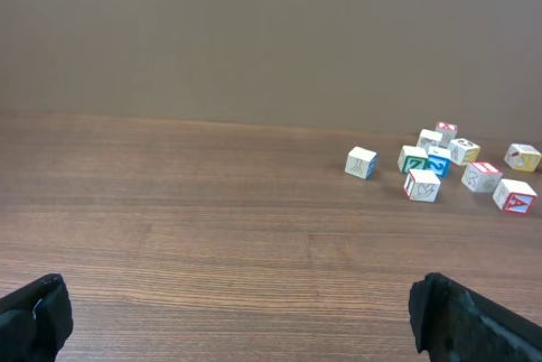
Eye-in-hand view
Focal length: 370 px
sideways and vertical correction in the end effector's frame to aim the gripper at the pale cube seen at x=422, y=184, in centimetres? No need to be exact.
22 centimetres right, then 14 centimetres down.
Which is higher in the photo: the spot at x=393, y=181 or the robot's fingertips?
The spot at x=393, y=181.
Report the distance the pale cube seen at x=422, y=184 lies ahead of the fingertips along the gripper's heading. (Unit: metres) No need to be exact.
0.32 metres.
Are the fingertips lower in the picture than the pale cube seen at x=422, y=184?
Yes.
